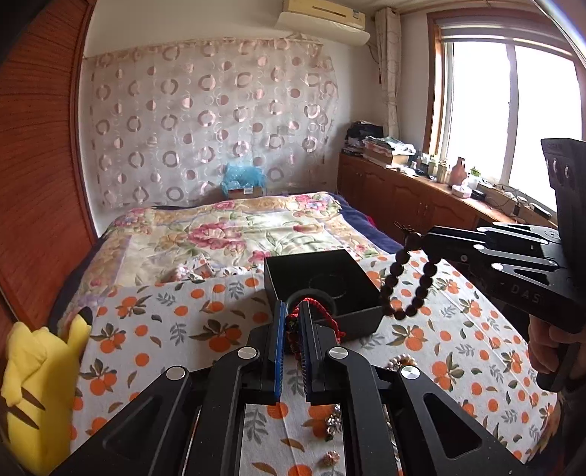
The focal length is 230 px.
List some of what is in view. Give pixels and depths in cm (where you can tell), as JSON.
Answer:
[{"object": "open black box", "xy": [322, 284], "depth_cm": 35.0}, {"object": "wooden bead bracelet", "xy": [409, 284]}, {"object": "floral quilt", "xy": [232, 227], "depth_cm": 115.4}]

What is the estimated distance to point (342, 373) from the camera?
6.7 cm

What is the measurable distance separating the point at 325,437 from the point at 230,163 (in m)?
2.080

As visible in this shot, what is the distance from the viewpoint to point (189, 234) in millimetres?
1070

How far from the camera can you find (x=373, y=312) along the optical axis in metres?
0.247

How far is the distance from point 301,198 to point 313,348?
57.48 inches

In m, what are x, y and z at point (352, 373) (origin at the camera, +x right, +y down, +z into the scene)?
(0.019, 0.043, 0.064)

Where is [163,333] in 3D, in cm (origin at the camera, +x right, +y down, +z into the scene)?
(-17.0, 12.3, 25.1)

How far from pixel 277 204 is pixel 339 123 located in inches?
50.56

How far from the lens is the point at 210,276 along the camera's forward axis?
72.9cm

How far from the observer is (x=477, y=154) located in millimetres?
1338

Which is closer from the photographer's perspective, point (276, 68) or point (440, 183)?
point (440, 183)

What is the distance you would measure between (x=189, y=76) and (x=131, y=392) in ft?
6.829

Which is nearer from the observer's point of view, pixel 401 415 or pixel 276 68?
pixel 401 415

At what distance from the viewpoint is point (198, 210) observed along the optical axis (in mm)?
1297

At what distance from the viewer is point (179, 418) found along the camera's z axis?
0.045 metres

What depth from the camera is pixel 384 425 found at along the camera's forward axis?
42 millimetres

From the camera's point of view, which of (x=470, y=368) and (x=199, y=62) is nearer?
(x=470, y=368)
